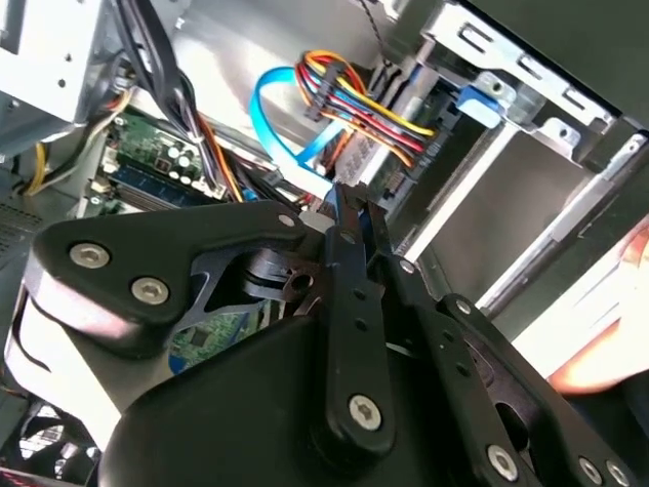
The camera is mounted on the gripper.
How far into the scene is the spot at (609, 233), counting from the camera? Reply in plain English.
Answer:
Approximately 6.7 inches.
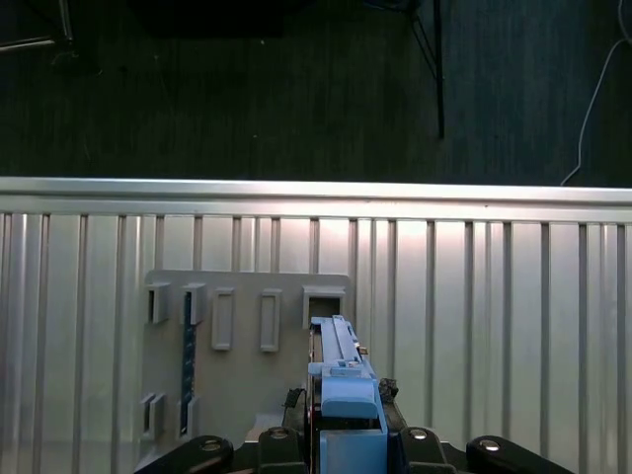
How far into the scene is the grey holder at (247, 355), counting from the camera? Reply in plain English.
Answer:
Approximately 15.1 inches.
